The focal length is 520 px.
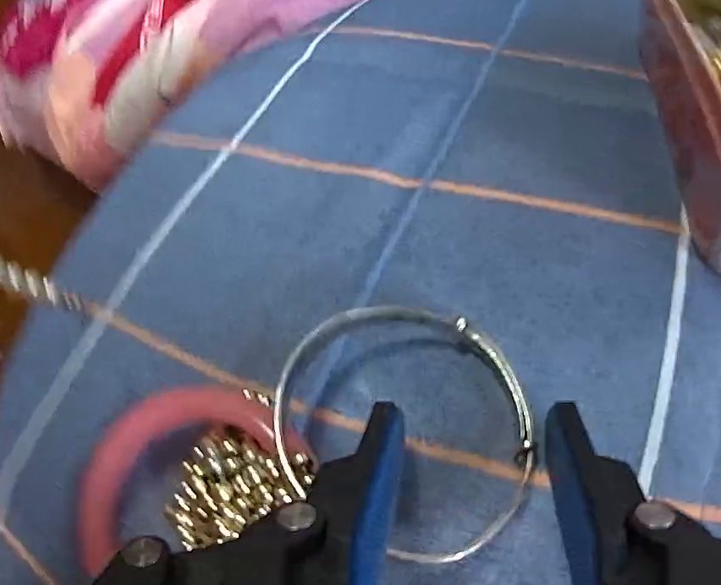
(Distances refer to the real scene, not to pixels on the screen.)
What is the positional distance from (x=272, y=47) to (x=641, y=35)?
185mm

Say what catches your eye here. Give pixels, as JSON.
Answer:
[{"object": "thin silver bangle", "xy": [405, 439]}, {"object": "pink bangle", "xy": [143, 447]}]

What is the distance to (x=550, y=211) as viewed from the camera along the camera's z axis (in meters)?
0.156

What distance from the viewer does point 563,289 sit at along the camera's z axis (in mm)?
139

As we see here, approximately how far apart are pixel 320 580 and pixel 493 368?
0.078 metres

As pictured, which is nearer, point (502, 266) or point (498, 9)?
point (502, 266)

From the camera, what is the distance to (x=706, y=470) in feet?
0.321

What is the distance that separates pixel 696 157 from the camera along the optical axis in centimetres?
12.9

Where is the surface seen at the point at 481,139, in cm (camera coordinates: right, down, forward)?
(4.3, -5.7, 18.2)

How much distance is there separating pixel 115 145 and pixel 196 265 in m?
0.595

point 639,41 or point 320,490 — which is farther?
point 639,41

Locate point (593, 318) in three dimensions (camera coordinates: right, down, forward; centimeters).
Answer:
(6.3, 0.7, 13.1)

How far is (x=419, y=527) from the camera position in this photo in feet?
0.370

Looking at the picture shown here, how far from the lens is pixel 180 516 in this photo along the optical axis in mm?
126

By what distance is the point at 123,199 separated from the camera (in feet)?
0.703

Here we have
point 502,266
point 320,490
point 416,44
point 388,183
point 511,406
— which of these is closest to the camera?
point 320,490

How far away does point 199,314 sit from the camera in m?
0.167

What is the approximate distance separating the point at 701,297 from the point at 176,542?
6.35 inches
